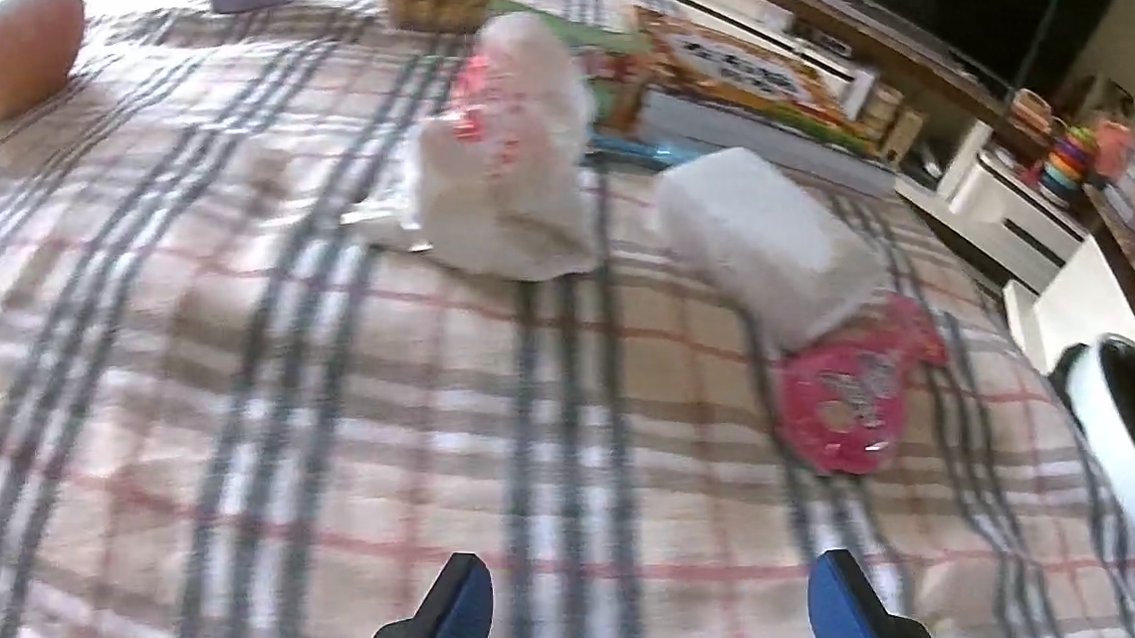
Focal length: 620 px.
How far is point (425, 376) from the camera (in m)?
0.160
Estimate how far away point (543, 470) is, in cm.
15.6
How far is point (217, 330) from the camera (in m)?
0.142
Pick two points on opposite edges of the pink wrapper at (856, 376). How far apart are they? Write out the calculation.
True span ~ 4.4 cm
Edge pixels: (830, 333), (896, 443)
Span in the image = sqrt((896 - 830)**2 + (443 - 333)**2) = 128 px
